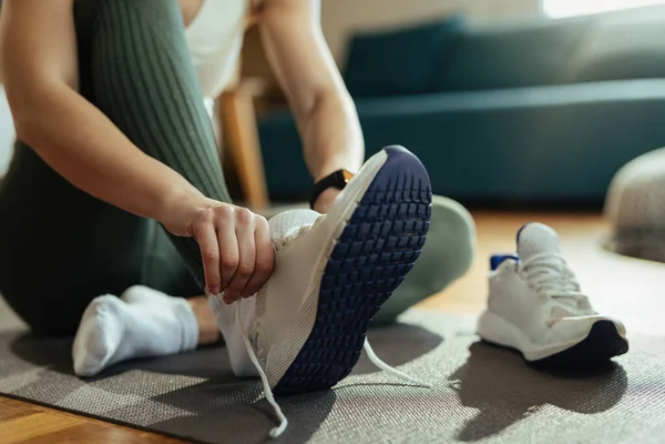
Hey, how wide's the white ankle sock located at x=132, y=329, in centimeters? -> 7.9cm.
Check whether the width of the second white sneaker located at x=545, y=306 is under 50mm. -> Nope.
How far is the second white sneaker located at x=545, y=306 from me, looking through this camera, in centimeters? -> 130.1cm.
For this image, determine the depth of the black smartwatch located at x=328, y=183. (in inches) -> 52.1in.
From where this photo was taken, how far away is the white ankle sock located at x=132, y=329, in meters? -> 1.364m.
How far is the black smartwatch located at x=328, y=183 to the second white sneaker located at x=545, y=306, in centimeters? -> 28.8cm.
